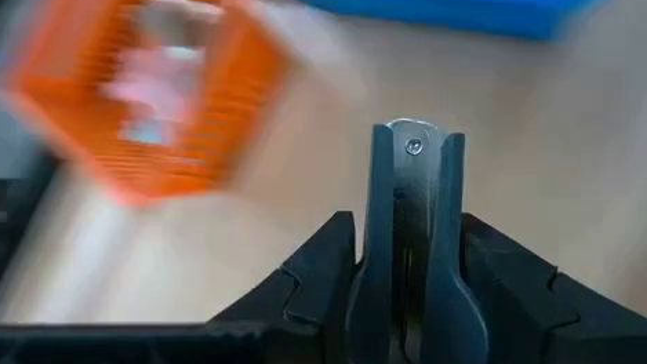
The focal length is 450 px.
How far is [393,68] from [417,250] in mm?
145

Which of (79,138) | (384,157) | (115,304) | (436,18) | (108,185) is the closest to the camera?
(384,157)

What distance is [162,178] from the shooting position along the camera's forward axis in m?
0.209

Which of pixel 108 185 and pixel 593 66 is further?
pixel 108 185

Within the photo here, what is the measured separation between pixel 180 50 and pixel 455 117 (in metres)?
0.159

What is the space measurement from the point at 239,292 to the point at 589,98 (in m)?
0.189

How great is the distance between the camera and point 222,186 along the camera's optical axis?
10.04 inches

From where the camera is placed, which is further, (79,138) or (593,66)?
(79,138)

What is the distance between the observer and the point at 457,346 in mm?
81

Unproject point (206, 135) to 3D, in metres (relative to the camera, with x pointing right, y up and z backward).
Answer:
(-0.055, 0.022, -0.218)

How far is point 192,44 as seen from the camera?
0.252 metres

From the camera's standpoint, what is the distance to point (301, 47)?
0.242 meters

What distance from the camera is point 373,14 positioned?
0.211m

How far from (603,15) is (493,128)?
6.3 cm

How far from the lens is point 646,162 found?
0.155 m

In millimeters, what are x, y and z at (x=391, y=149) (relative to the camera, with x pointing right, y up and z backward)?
(14, 7, -89)

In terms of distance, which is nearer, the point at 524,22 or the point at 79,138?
the point at 524,22

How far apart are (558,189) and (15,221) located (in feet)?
1.128

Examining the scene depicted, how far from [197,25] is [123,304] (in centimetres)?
17.0

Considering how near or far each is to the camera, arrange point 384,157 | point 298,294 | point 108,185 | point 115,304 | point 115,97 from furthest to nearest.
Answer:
point 115,97 → point 115,304 → point 108,185 → point 384,157 → point 298,294

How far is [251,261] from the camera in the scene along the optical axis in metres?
0.238

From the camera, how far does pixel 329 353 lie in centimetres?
6.3

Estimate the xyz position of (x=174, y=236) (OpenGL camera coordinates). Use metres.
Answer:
(-0.086, -0.031, -0.268)
